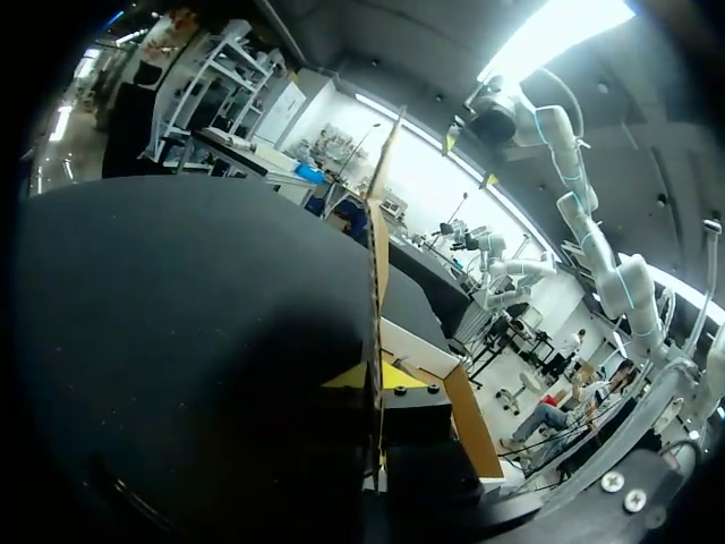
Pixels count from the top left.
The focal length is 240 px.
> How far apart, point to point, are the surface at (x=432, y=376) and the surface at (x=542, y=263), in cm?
~135.4 centimetres
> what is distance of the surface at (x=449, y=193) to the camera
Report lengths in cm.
Around 433.3 centimetres.
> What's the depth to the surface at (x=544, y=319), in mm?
Somewhere near 4757 millimetres.
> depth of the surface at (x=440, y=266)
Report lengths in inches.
It's 65.8 inches away.
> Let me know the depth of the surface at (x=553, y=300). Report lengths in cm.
The depth is 468.2 centimetres.
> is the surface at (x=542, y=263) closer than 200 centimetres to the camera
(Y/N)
Y
